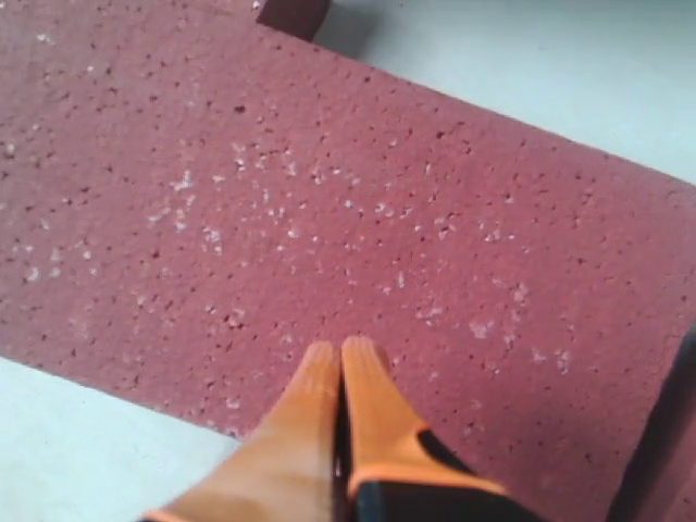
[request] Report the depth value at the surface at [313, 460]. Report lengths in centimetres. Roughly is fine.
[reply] The depth is 7 cm.
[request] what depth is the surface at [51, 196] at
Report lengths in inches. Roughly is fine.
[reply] Looks like 6 in.
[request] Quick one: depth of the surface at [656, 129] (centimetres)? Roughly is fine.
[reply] It's 21 cm away.
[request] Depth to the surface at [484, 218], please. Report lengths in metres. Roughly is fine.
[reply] I'd estimate 0.16 m.
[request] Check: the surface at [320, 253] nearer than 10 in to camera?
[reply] Yes.
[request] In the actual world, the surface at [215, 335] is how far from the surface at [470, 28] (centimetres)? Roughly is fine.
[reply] approx 17 cm
